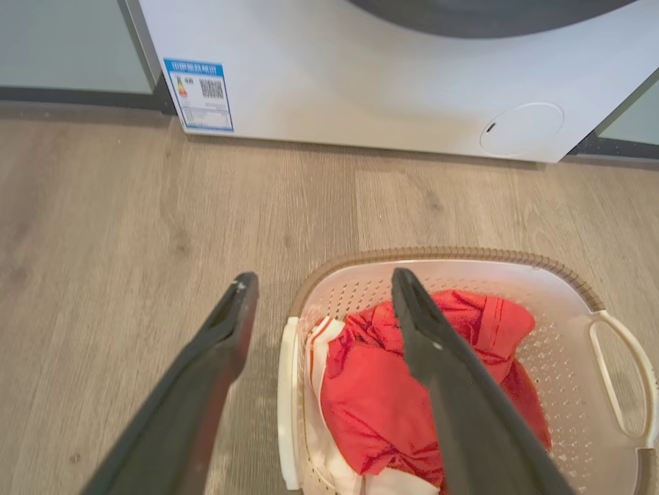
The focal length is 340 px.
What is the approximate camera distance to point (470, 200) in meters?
0.531

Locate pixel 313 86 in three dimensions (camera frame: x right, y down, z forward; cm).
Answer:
(-2.0, -19.7, 40.7)

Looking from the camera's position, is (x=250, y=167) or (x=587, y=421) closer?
(x=587, y=421)

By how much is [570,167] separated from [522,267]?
0.406 meters

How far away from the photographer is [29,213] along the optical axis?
445mm

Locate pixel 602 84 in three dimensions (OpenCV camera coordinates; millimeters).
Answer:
(344, -206, 401)

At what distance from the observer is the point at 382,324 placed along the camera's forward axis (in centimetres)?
35.9

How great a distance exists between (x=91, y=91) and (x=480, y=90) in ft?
1.652

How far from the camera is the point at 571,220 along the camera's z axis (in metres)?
0.541

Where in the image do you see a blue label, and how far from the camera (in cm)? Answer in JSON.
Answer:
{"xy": [199, 92], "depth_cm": 41.6}

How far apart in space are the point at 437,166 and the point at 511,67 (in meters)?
0.193

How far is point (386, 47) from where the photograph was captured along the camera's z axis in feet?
1.166

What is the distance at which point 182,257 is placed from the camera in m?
0.439

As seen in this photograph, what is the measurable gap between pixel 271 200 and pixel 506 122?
1.150 feet

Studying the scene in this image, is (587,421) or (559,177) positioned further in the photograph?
(559,177)

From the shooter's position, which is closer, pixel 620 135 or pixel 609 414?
pixel 609 414

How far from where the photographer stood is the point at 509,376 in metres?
0.371

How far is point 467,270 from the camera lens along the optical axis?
33.2 cm
